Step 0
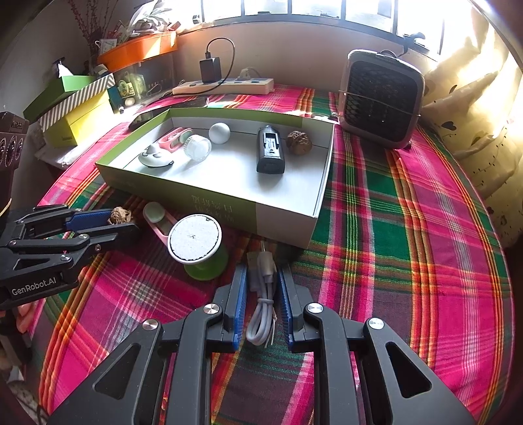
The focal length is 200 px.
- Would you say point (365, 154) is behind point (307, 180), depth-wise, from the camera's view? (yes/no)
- yes
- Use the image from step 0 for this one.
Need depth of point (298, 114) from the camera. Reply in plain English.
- I'd say 29.2 centimetres.
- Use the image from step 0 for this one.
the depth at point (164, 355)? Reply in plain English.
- About 6.1 centimetres from the camera.
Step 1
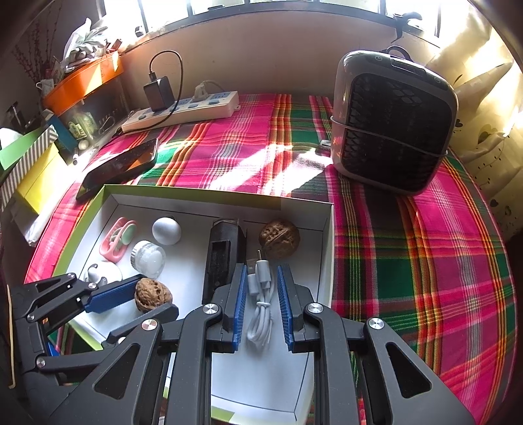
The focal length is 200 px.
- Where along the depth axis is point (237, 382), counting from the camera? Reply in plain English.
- 9.9 centimetres, roughly.
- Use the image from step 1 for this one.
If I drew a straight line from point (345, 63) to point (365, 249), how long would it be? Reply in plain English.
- Around 15.7 centimetres.
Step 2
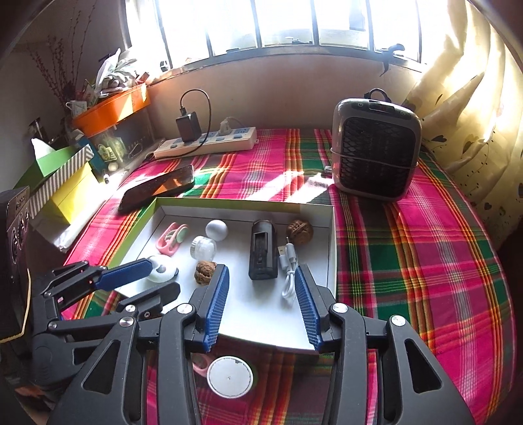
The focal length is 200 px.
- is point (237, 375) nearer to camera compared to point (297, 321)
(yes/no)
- yes
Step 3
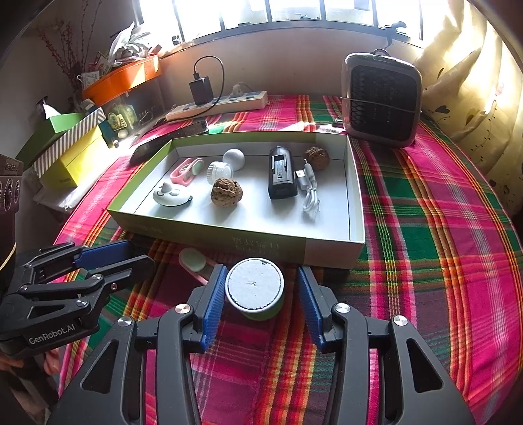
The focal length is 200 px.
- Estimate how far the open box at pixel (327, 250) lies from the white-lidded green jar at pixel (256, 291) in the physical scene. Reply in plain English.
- Around 5.2 centimetres.
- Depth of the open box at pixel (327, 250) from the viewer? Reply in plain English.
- Estimated at 12.3 centimetres.
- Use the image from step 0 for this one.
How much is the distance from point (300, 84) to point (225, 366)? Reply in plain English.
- It's about 59.9 centimetres.
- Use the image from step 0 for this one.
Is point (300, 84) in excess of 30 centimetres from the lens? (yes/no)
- yes
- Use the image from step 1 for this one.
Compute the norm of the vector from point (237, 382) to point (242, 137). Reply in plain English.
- Approximately 27.1 centimetres.
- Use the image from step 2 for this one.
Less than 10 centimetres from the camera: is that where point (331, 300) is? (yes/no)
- yes
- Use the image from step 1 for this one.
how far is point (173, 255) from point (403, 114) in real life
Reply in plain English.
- They're about 22.4 centimetres apart.
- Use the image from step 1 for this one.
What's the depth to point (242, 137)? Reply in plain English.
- About 25.9 centimetres from the camera.
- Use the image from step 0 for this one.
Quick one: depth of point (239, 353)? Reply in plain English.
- Approximately 9.8 centimetres.
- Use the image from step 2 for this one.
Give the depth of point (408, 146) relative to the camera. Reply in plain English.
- I'd estimate 17.7 centimetres.
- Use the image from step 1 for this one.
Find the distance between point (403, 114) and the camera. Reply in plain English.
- Roughly 11.3 centimetres.
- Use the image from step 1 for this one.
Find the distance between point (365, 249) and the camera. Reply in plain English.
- It's about 15.0 centimetres away.
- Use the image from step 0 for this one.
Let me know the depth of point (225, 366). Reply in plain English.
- 9.2 centimetres.
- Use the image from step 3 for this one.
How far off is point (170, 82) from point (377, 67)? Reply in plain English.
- roughly 62.1 centimetres
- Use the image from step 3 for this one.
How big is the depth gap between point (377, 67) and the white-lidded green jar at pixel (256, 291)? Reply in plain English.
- Around 5.8 centimetres, I think.
